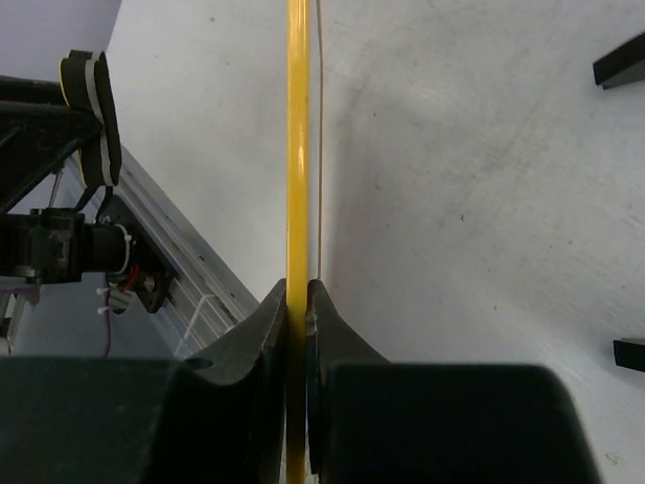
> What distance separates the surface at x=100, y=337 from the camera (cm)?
The depth is 59.8 centimeters.
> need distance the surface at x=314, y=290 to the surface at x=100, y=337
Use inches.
Roughly 22.9 inches.
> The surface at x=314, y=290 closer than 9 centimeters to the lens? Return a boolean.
false
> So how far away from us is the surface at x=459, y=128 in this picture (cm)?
28.0 centimeters or so.
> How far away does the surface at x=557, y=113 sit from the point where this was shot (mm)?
That's 243 millimeters.
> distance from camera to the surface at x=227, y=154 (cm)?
Around 43.6 centimeters.
